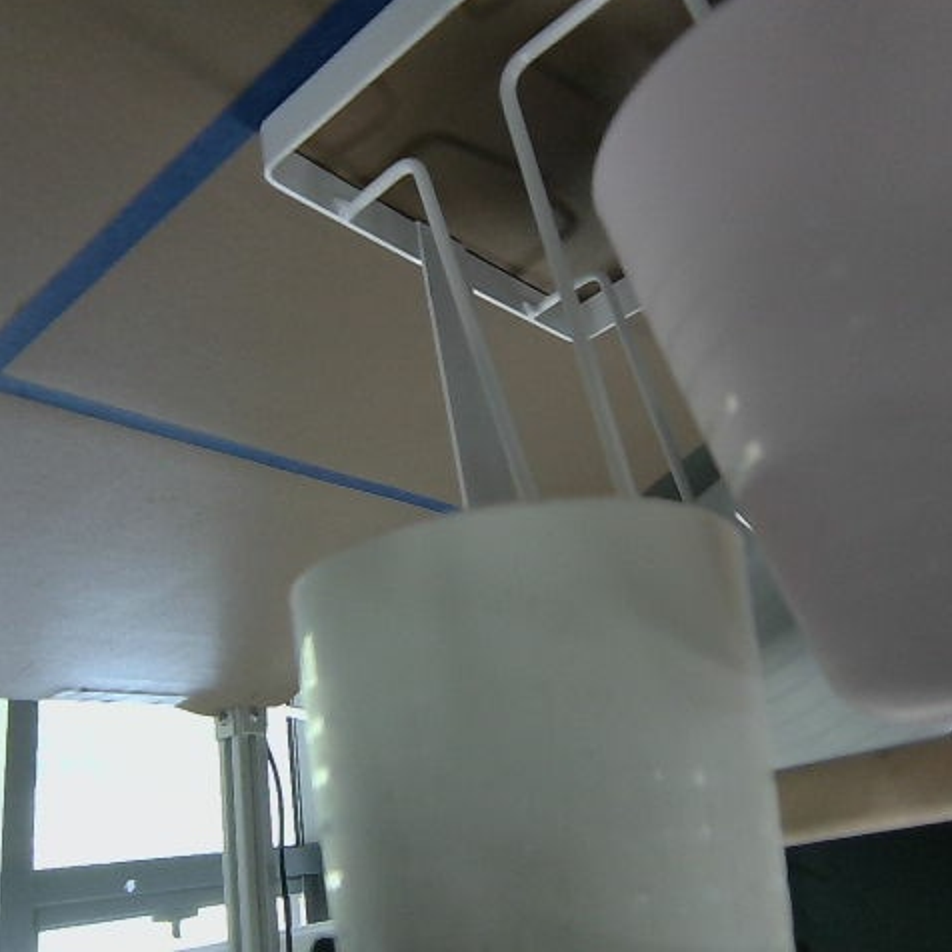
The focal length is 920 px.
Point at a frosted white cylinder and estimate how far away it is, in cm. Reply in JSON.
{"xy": [529, 677], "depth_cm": 10.1}
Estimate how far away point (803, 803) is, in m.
0.17
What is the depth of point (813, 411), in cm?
10.1
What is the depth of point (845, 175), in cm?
9.7
